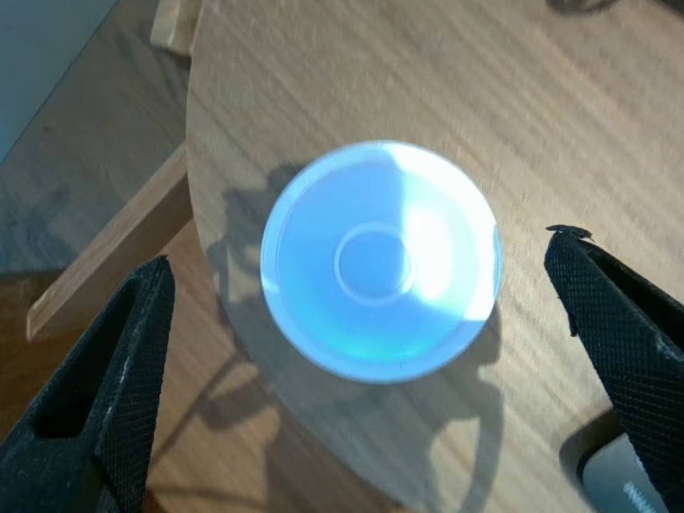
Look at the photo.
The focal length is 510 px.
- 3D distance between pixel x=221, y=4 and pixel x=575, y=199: 7 in
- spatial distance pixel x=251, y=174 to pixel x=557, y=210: 5 in
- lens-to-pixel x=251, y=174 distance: 9 in
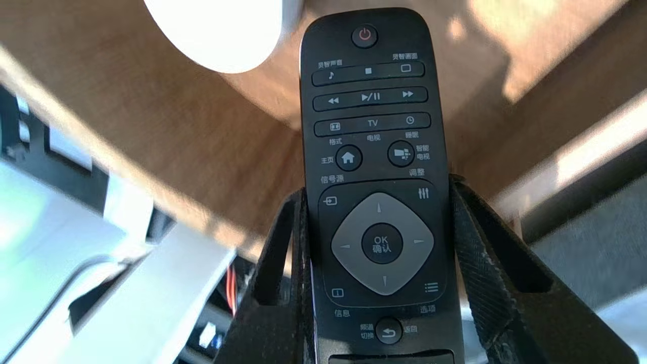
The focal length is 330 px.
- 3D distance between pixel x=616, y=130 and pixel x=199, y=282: 10 in
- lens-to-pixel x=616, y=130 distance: 5 in
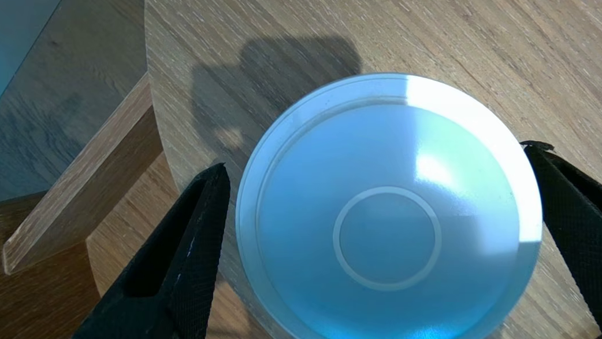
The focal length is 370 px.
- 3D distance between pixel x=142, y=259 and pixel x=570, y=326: 6 in
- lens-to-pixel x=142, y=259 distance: 3 in
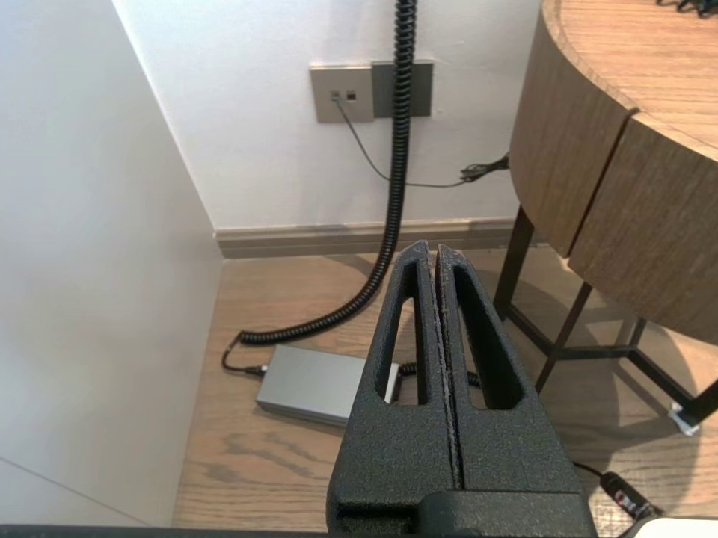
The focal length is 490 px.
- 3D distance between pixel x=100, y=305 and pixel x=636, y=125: 20 in
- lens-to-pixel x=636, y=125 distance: 11 in
